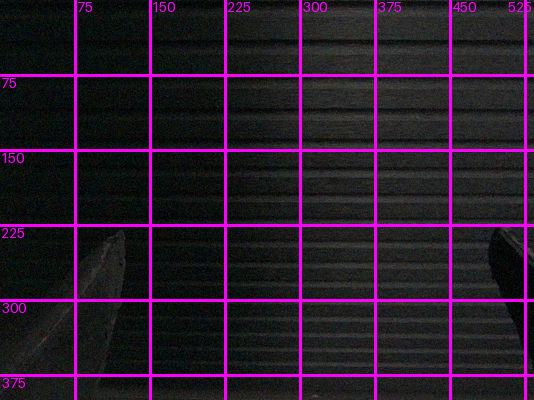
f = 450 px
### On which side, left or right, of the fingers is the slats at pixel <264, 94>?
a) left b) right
a)

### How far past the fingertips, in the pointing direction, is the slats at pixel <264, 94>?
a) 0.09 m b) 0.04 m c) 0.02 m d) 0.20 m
d)

